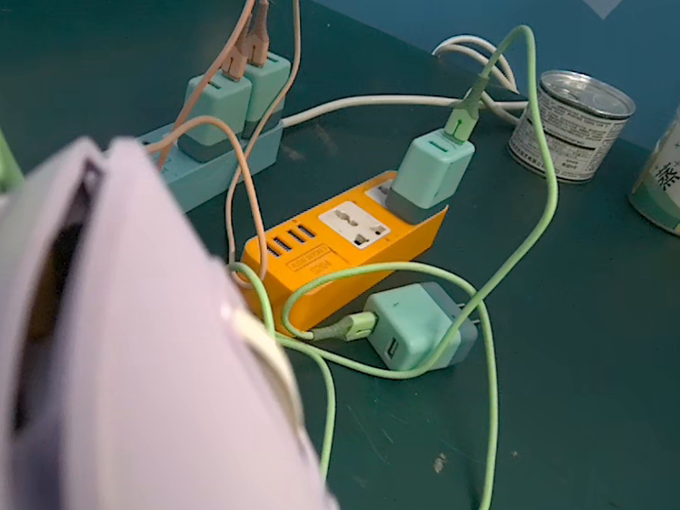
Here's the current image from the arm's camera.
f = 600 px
**Question:** Determine the distance from the spot at pixel (392,88) to the wireless mouse at (80,439). Reply in plain English.
**Answer:** The distance of the spot at pixel (392,88) from the wireless mouse at (80,439) is about 56.7 cm.

**Question:** Any idea how far the spot at pixel (83,259) is from the blue strip at (210,161)? Reply in plain English.
**Answer:** Measured in 3D, the distance from the spot at pixel (83,259) to the blue strip at (210,161) is 31.5 cm.

**Question:** Need the closer of the wireless mouse at (80,439) and the orange power strip at (341,246) to the camera. Reply in plain English.
**Answer:** Looking at the wireless mouse at (80,439) and the orange power strip at (341,246), what sits nearer the lens is the wireless mouse.

**Question:** What's the camera depth reading for the spot at pixel (369,377)? Reply in plain English.
**Answer:** From the viewpoint of this photo, the spot at pixel (369,377) is 31.9 cm away.

**Question:** How much extra distance from the camera does the spot at pixel (392,88) have compared with the spot at pixel (83,259)? Reply in plain English.
**Answer:** The additional distance from the camera to the spot at pixel (392,88), beyond the spot at pixel (83,259), is 53.1 cm.

**Question:** Depth reading at the blue strip at (210,161)? Reply in plain English.
**Answer:** Along the camera's viewing axis, the blue strip at (210,161) is 36.2 cm out.

**Question:** Camera distance of the spot at pixel (465,352)? Reply in plain English.
**Answer:** Measured from the camera, the spot at pixel (465,352) is 33.9 cm away.

**Question:** Find the distance between the spot at pixel (423,398) and the camera. Reply in plain English.
**Answer:** The camera's distance to the spot at pixel (423,398) comes out to 32.1 cm.

